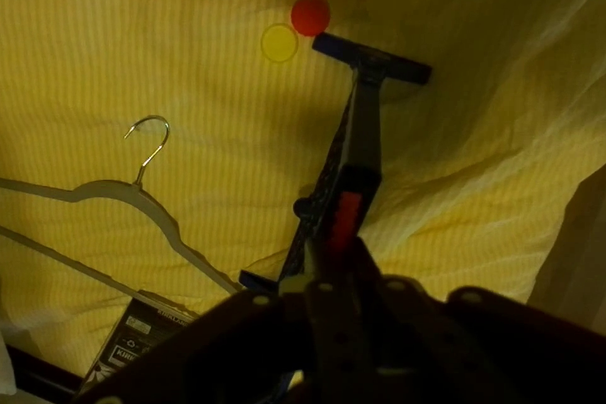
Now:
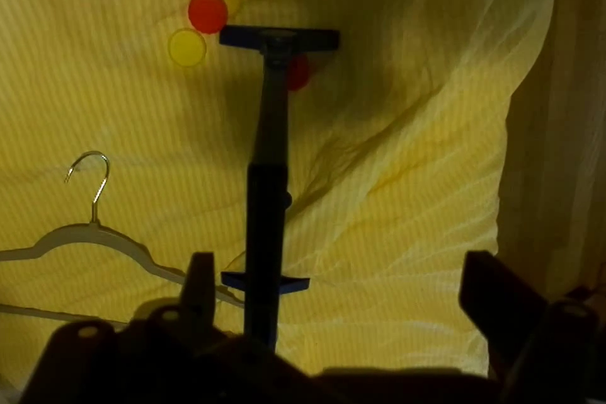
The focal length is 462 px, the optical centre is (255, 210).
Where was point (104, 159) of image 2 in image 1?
[167, 127]
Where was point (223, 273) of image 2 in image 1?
[242, 272]
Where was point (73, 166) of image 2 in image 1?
[135, 125]
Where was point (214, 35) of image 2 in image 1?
[309, 38]
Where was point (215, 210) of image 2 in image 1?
[255, 207]
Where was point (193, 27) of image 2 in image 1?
[291, 25]
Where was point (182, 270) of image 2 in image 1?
[206, 257]
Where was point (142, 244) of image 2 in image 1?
[175, 220]
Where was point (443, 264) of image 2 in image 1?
hidden
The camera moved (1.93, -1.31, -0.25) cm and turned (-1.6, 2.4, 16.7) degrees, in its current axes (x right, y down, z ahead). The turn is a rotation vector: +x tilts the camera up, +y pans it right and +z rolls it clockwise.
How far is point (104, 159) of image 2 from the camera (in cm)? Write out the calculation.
In image 1: (167, 127)
Lens distortion: small
Corrected for the turn = (167, 127) rotated by (1.6, -2.4, -16.7) degrees = (124, 145)
Parallax in x = 124 − 104 = 20 px
Pixels from centre = 124 − 255 = -131 px
Depth = (focal length × move right − pixels from centre × move ahead) / parallax = (462 × 1.93 − (-131) × (-0.25)) / 20 = (891.66 − 32.75) / 20 = 858.91 / 20 = 42.9 cm
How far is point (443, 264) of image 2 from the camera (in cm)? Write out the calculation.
In image 1: hidden, so can't triangulate
Depth ≈ 52.1 cm
